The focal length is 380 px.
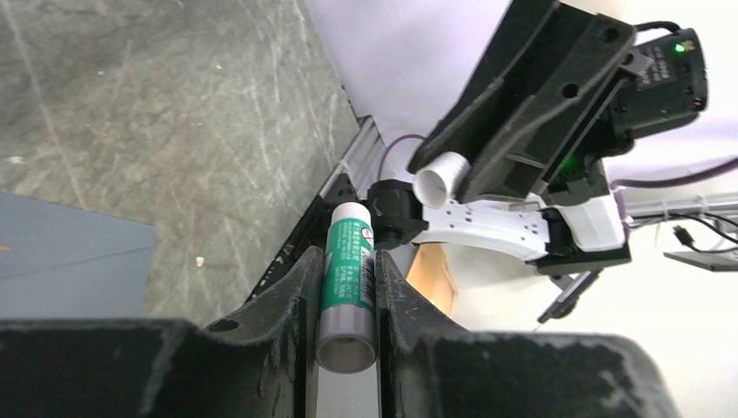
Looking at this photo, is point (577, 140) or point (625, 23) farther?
point (577, 140)

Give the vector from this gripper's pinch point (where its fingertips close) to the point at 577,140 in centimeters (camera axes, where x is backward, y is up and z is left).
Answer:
(-6.7, 5.8, -12.7)

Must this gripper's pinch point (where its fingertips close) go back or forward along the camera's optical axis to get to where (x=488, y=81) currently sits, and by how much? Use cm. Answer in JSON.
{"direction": "forward", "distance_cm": 3.9}

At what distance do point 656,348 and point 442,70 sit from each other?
119.3 centimetres

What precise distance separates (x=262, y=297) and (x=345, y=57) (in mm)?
684

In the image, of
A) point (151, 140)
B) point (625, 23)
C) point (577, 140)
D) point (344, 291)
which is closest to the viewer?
point (344, 291)

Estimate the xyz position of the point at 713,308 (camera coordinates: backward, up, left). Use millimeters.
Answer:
(-1031, -270, -957)

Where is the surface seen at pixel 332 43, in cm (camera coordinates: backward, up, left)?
(-69.1, 31.0, 6.5)

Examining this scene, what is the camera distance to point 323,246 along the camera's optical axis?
1.769 ft

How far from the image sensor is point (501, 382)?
31mm

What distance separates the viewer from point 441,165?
16.5 cm

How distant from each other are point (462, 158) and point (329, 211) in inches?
15.50

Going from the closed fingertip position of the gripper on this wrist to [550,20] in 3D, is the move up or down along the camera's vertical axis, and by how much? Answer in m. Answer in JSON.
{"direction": "up", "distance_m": 0.117}

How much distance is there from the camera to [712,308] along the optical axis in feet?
3.386

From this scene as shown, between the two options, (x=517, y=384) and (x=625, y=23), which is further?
(x=625, y=23)

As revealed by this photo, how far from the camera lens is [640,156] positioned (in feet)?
2.330

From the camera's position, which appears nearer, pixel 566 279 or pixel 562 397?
pixel 562 397

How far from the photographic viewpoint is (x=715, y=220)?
2.104 ft

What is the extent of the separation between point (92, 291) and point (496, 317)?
124.7cm

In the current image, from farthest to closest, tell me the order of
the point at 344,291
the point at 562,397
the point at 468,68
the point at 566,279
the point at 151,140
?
1. the point at 566,279
2. the point at 468,68
3. the point at 151,140
4. the point at 344,291
5. the point at 562,397

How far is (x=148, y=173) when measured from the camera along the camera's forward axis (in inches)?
13.06

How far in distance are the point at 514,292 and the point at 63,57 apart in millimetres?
1200

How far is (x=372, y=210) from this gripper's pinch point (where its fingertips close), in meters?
0.343

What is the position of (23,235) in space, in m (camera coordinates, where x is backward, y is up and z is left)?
(-0.248, -0.016, 0.230)

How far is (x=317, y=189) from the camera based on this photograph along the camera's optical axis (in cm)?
56.6

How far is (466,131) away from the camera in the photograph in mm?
180

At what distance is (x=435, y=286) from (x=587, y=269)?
0.447 meters
